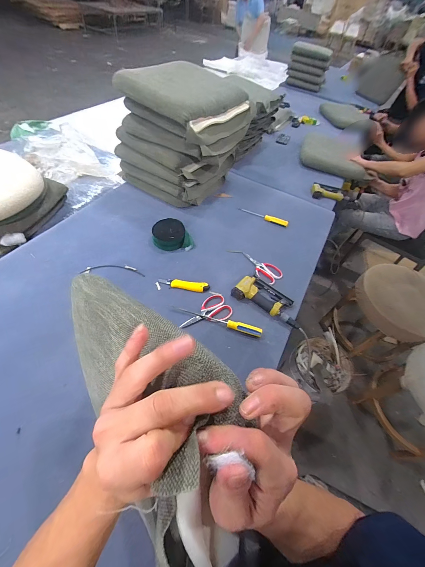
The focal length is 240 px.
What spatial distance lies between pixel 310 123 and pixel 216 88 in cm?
159.5

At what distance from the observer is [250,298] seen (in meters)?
0.83

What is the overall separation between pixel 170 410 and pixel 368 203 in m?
2.15

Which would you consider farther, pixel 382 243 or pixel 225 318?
pixel 382 243

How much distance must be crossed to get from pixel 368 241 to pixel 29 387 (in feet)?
7.45

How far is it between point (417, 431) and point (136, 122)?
75.15 inches

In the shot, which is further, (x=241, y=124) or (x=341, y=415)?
(x=341, y=415)

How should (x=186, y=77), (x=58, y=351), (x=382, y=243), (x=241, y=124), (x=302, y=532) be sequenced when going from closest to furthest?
1. (x=302, y=532)
2. (x=58, y=351)
3. (x=186, y=77)
4. (x=241, y=124)
5. (x=382, y=243)

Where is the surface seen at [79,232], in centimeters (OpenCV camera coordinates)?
(-52.0, -20.0, 92.5)

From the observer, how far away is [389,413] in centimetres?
121.5

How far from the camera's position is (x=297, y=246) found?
3.434 feet

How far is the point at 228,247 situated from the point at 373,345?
101.4 cm

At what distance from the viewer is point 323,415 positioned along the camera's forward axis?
1.24 m

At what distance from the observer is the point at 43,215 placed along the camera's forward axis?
3.459 ft

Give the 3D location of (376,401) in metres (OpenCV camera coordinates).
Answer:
(0.825, 0.596, 1.188)

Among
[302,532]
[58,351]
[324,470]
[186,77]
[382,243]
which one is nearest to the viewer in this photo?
[302,532]

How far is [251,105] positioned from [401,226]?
1.35 m

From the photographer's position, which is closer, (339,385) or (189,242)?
(189,242)

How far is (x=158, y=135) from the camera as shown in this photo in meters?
0.93

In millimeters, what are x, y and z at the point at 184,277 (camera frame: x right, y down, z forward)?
(-107, -23, 884)

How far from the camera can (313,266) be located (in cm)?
102.5

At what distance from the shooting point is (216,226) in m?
1.06

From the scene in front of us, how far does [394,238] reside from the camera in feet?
5.49
